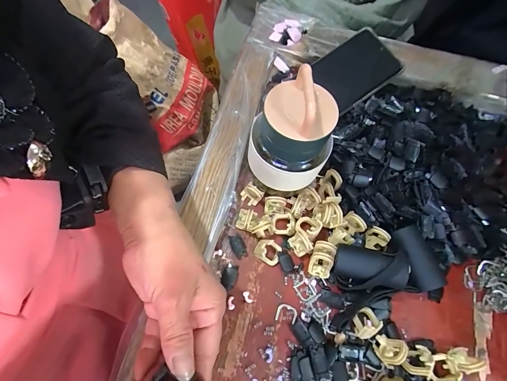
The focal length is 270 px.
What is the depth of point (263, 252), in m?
0.266
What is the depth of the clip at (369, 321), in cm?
25.0
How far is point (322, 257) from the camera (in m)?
0.265
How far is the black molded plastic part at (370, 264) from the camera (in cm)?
25.5
